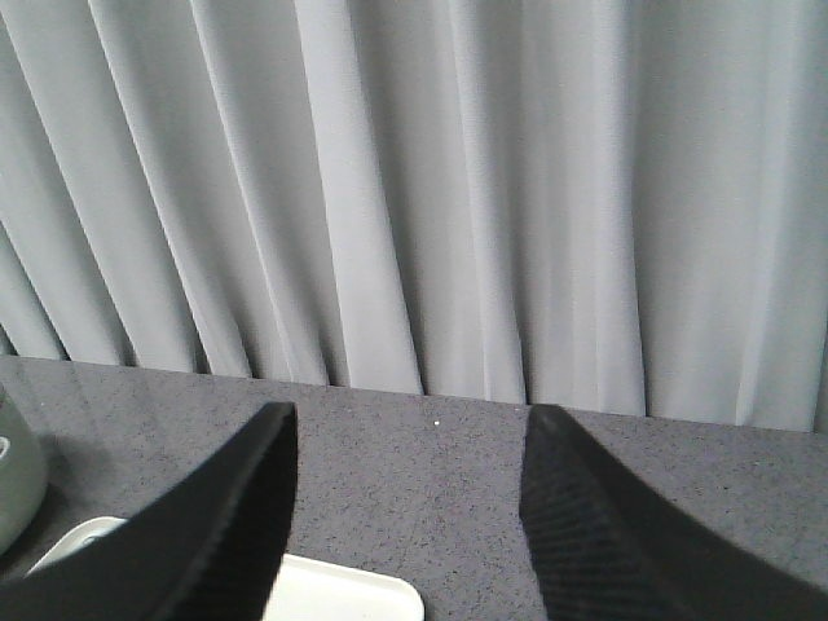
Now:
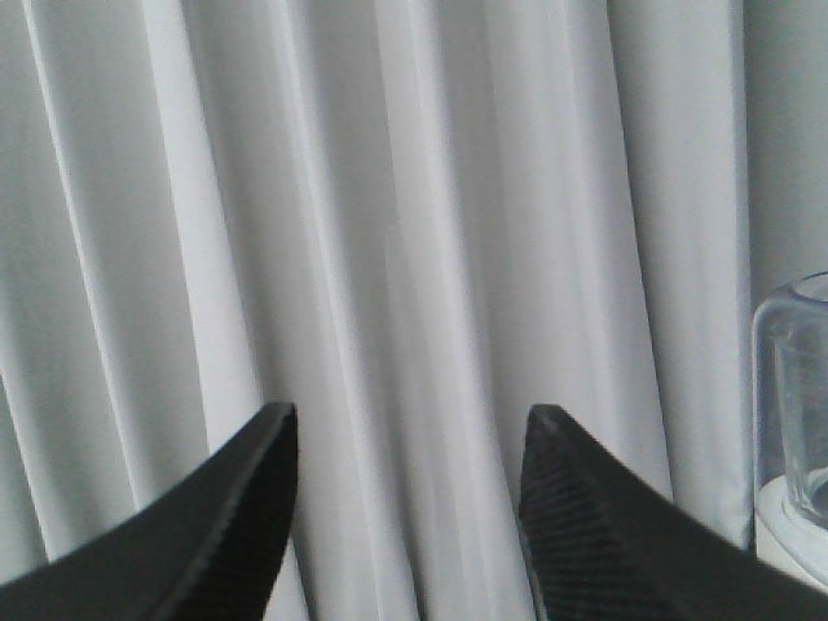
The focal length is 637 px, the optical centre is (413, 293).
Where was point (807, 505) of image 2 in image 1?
out of view
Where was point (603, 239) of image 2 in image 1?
out of view
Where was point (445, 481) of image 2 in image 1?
[565, 266]
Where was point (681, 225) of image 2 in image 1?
out of view
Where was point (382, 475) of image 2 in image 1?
[497, 253]
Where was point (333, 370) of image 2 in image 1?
[452, 137]
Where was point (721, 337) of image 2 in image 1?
out of view
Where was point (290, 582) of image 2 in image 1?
[400, 346]
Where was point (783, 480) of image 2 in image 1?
out of view
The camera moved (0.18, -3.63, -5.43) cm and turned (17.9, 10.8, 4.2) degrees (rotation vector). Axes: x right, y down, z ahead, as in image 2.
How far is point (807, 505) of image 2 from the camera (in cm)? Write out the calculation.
Match in image 1: out of view, so can't triangulate
Depth ~ 53.0 cm
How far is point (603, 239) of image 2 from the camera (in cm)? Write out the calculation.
Match in image 1: out of view, so can't triangulate
Depth ~ 61.0 cm
